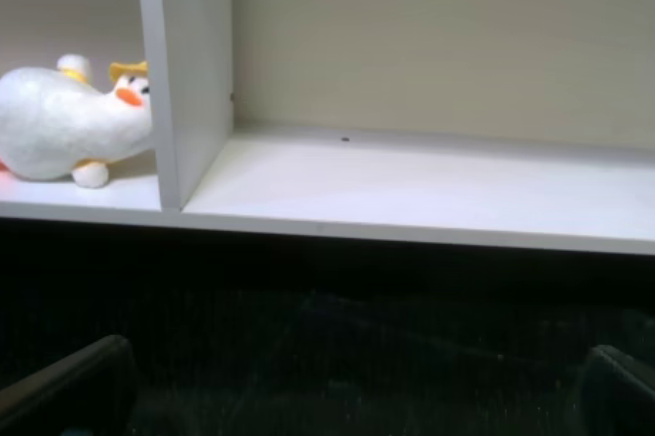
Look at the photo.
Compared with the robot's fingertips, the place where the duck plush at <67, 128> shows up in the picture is higher.
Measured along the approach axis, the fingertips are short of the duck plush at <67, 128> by 216 mm.
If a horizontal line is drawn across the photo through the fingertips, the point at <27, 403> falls below it.
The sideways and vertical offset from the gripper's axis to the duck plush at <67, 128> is 195 mm left and 26 mm down.
